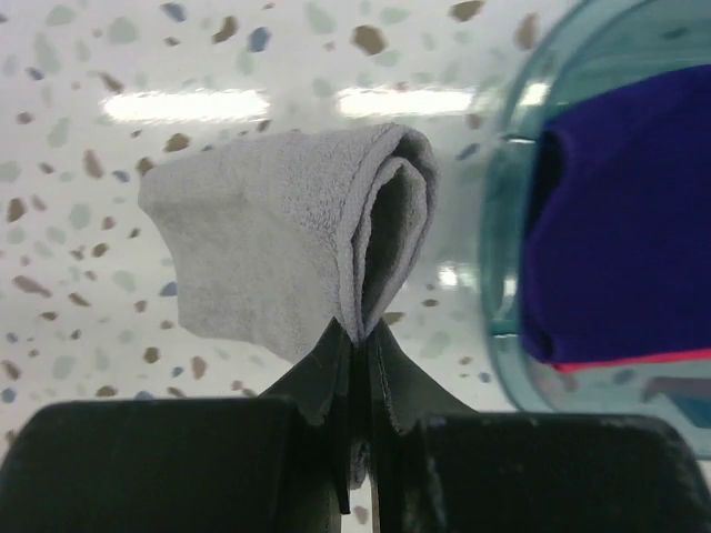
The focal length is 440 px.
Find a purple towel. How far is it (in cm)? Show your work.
Pixel: (616, 289)
Endpoints: (616, 90), (616, 361)
Apparent size = 361 - 90 = 271 px
True size ≈ 16.5 cm
Distance from the camera = focal length * true size / apparent size = 440 * 16.5 / 271 = 26.8 cm
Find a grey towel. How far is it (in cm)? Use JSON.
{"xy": [349, 191], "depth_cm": 11.7}
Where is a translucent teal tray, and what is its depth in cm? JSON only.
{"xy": [611, 43], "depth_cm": 26.4}
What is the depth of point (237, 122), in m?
0.295
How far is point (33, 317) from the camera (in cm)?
34.7
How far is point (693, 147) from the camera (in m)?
0.265
